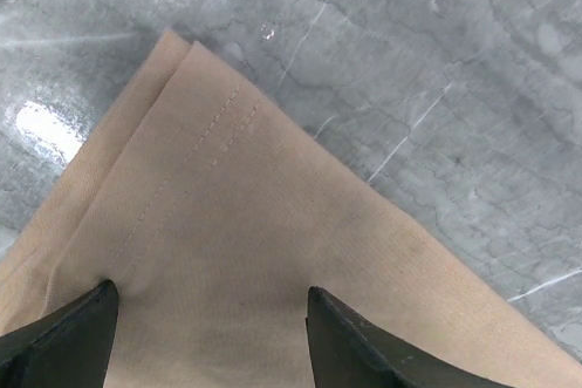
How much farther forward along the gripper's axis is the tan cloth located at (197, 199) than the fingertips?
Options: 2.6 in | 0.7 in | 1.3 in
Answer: 0.7 in
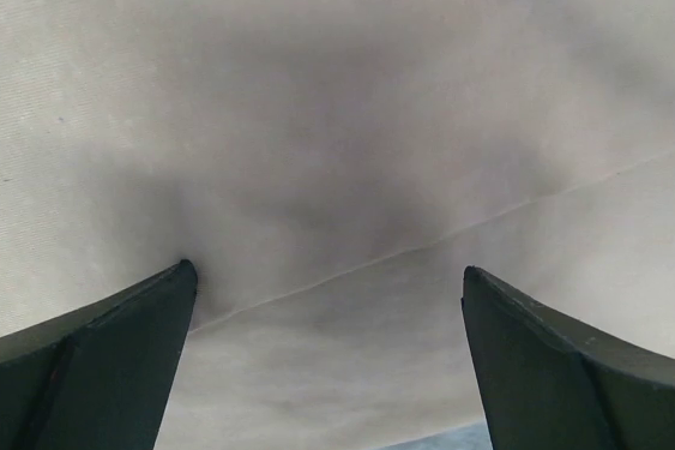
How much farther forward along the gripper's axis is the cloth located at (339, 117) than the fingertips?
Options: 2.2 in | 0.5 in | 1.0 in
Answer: 1.0 in
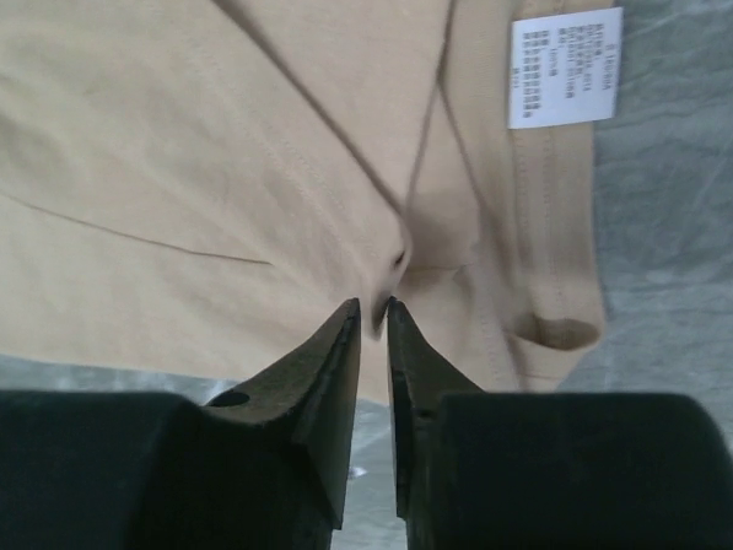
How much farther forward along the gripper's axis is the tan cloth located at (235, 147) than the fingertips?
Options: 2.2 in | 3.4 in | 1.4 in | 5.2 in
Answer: 2.2 in
